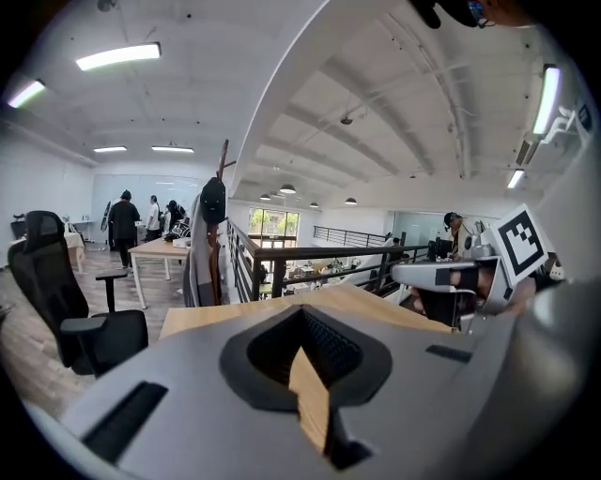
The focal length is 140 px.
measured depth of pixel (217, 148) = 3.72 metres
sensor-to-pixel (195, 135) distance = 3.03 metres
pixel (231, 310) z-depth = 0.59 metres
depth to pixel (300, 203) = 7.00 metres
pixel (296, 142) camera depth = 3.78 metres
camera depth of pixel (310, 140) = 3.61 metres
